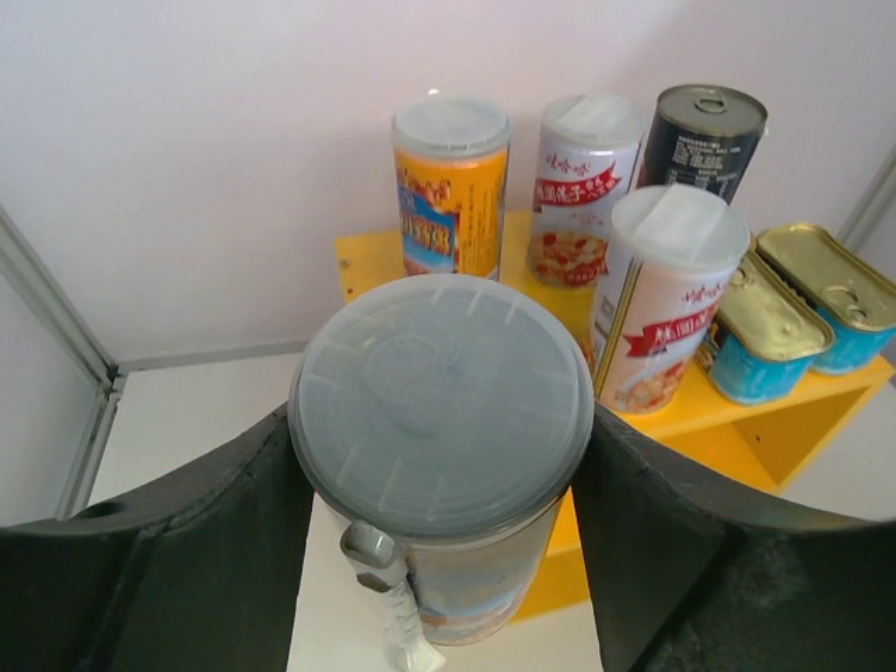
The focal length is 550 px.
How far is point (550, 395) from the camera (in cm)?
11.4
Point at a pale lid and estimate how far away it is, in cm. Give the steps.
Location: (443, 398)
Endpoints: (290, 406), (592, 406)
Size in the image = 592 - 290 = 302 px
Actual size ≈ 6.3 cm
Depth = focal length · actual size / size in the image = 550 · 6.3 / 302 = 11.5 cm
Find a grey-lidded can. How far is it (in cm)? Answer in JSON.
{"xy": [707, 129], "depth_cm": 36.7}
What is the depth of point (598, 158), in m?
0.333
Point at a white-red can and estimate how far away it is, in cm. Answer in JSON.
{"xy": [679, 244], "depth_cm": 25.7}
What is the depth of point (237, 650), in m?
0.087
